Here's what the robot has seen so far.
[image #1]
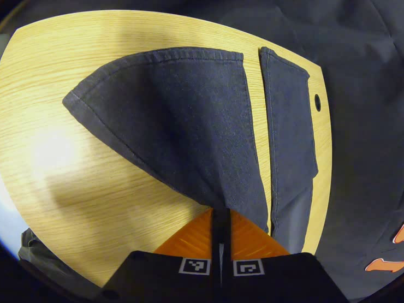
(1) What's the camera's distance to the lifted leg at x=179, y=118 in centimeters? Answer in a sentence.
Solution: The depth is 16.5 cm.
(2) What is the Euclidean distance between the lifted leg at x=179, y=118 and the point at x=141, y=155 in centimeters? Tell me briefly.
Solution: About 5.3 cm.
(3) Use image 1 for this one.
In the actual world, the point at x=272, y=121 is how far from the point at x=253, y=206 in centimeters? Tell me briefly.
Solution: Looks like 15.9 cm.
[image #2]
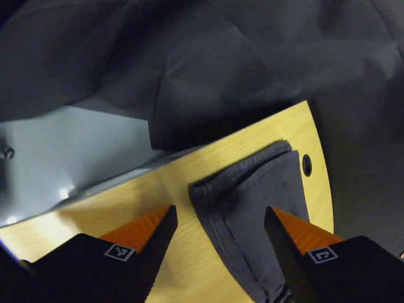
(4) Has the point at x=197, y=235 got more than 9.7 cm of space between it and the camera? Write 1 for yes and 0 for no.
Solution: 1
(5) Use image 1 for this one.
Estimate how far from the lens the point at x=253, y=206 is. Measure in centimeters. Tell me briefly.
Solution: Maybe 23.6 cm.
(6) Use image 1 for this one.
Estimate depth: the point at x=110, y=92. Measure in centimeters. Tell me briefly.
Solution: Estimated at 12.5 cm.
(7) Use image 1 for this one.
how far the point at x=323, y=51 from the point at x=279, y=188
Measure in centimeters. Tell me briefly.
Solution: 66.2 cm
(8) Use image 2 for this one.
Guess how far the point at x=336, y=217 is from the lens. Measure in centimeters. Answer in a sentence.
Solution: The depth is 44.6 cm.
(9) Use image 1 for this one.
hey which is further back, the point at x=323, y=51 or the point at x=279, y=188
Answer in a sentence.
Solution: My answer is the point at x=323, y=51.
